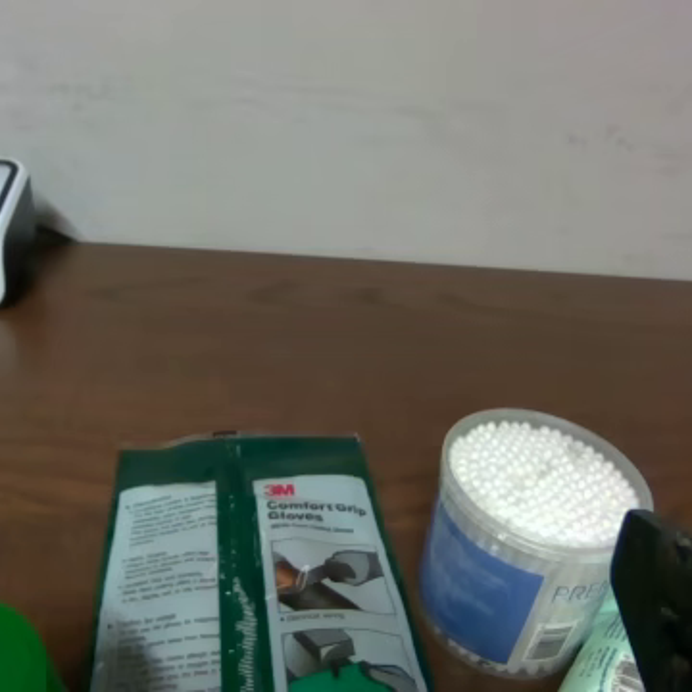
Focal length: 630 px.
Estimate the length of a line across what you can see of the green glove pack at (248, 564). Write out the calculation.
Physical size: about 13.4 cm
Edge pixels: (102, 564), (395, 564)
Size in the image = 395 - 102 = 293 px
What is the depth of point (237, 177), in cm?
58.7
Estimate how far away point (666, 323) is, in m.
0.56
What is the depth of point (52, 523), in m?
0.31
